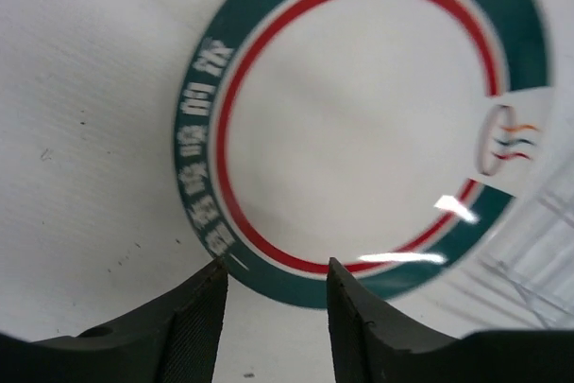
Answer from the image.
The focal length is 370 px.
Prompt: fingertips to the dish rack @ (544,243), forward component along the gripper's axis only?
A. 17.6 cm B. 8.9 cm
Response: B

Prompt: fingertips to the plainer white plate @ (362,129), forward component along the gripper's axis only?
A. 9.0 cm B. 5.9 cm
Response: A

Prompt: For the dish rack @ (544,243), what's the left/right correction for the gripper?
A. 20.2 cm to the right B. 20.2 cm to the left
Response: A

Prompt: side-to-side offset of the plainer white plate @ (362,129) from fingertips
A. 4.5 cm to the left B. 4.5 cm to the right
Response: B

